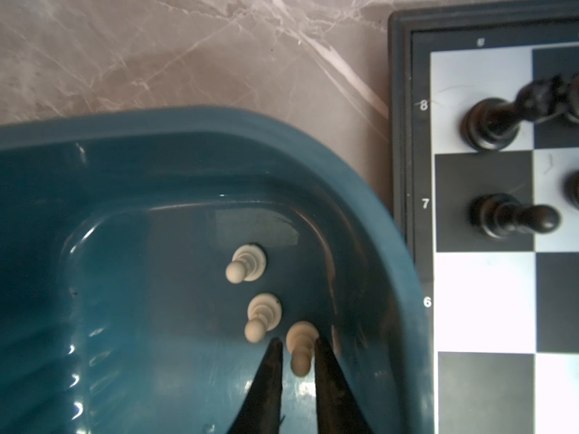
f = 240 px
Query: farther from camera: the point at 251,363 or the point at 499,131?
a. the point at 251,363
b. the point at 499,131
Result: a.
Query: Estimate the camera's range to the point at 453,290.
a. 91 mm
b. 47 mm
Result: a.
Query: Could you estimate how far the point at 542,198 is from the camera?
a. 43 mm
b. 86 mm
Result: b.
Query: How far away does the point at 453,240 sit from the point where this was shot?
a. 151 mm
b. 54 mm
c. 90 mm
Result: c.
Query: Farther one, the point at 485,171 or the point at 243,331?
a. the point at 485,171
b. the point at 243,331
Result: b.
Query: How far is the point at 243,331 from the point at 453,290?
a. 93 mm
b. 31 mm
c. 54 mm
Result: a.
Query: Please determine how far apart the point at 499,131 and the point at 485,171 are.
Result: 15 mm
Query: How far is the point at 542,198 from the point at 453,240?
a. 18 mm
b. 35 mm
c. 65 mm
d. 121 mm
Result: b.
